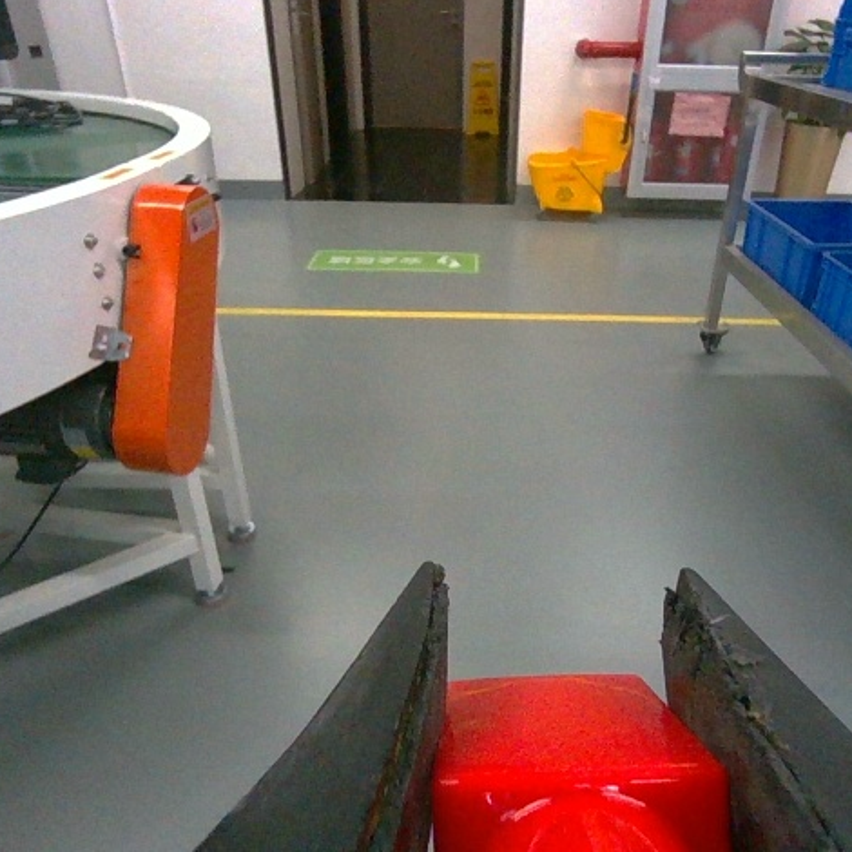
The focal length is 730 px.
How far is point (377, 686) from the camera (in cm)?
7.1
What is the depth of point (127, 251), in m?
1.06
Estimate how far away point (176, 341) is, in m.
1.09
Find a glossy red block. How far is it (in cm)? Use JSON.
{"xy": [579, 762], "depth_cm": 7.8}
